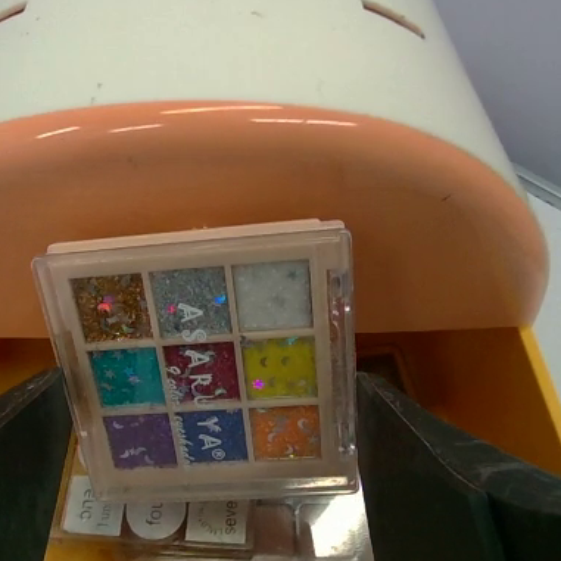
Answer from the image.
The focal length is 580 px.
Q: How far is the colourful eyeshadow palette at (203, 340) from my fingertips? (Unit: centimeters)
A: 2.2
